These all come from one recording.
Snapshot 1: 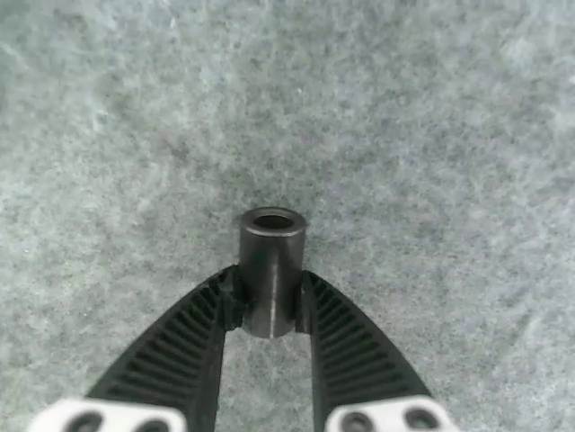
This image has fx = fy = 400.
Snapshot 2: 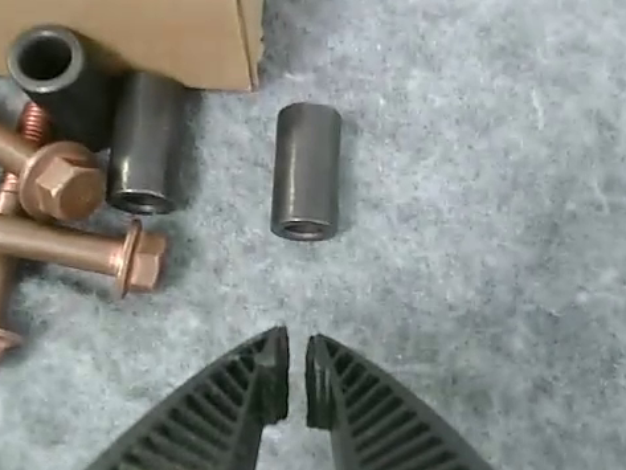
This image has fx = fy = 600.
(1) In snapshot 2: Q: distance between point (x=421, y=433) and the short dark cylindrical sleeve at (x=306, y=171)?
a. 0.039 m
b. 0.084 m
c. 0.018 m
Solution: b
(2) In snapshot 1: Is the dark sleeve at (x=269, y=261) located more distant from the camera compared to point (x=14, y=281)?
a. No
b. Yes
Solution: a
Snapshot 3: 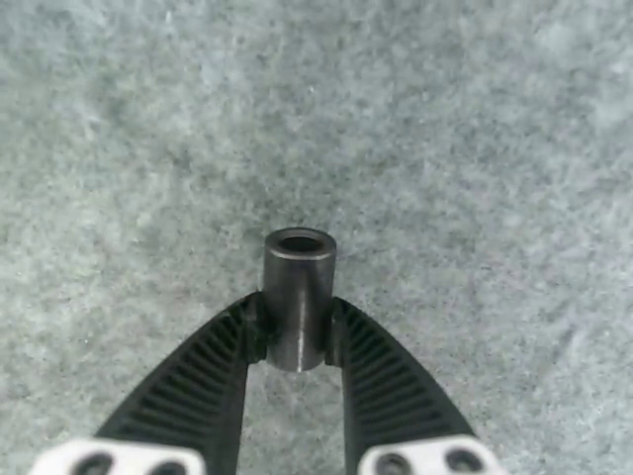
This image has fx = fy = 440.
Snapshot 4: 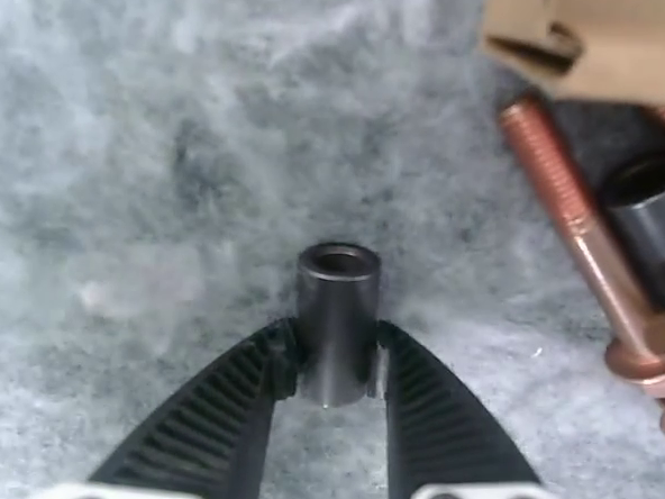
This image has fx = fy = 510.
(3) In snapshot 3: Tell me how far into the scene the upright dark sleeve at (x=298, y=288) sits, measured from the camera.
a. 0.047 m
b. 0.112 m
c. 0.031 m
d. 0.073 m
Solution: b
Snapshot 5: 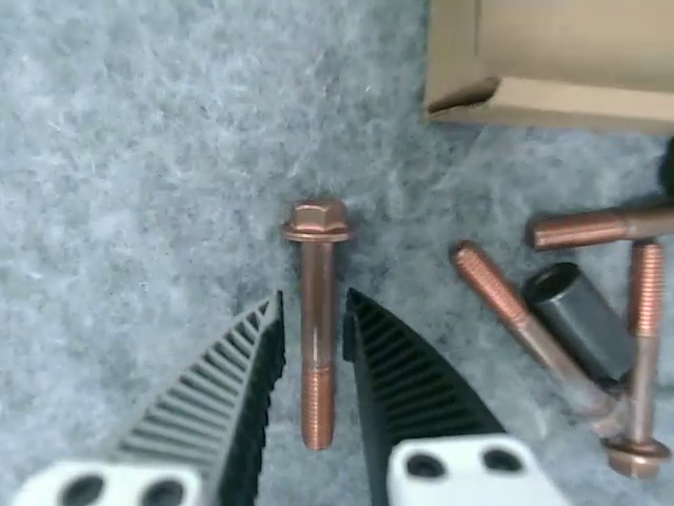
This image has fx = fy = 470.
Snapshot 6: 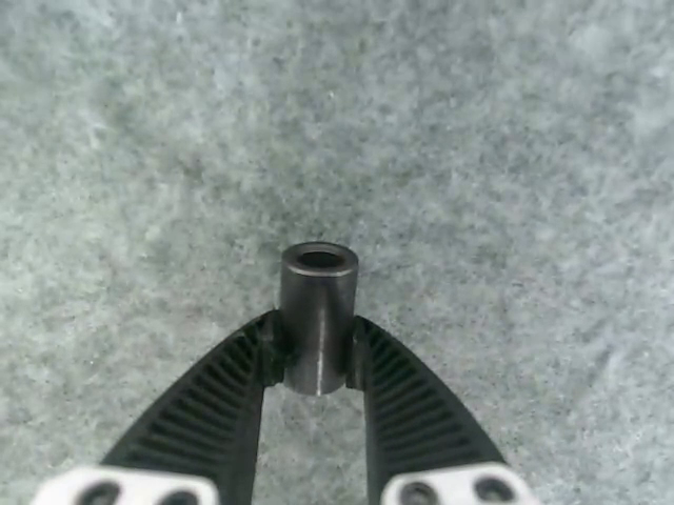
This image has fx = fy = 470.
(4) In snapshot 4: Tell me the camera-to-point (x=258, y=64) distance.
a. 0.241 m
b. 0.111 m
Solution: b
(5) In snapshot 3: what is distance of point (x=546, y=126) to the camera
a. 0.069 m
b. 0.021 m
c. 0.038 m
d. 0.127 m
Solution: d
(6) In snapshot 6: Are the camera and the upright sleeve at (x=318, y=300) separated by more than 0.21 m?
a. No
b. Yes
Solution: a
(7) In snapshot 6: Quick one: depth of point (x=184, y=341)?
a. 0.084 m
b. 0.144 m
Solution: b
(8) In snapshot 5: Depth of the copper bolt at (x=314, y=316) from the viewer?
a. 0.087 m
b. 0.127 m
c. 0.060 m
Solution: b
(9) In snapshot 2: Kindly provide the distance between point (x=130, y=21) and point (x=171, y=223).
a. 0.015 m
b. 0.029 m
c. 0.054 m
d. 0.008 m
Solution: c
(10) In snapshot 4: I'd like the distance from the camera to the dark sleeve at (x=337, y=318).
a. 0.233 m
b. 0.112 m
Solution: b
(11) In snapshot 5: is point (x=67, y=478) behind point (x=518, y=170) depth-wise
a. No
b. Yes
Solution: a
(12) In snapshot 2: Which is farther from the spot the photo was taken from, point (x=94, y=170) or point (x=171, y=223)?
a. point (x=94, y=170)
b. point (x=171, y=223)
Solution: b
